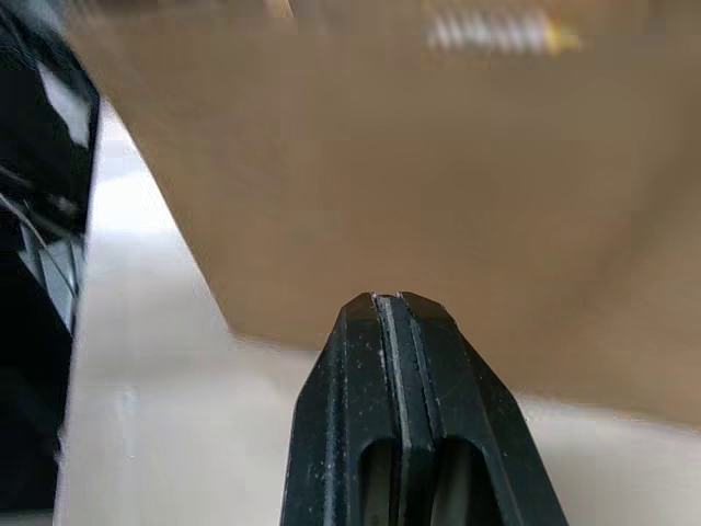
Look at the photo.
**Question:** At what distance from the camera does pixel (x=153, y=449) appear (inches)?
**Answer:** That's 6 inches.

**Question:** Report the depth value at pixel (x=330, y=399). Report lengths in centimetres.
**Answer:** Maybe 6 centimetres.

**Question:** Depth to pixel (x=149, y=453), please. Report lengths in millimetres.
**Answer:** The camera is 164 millimetres from pixel (x=149, y=453).

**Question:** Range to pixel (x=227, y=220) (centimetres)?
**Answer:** Roughly 14 centimetres.

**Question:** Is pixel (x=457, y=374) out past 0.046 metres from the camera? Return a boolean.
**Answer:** true

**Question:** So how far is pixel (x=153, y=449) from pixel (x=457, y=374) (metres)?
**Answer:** That's roughly 0.15 metres.

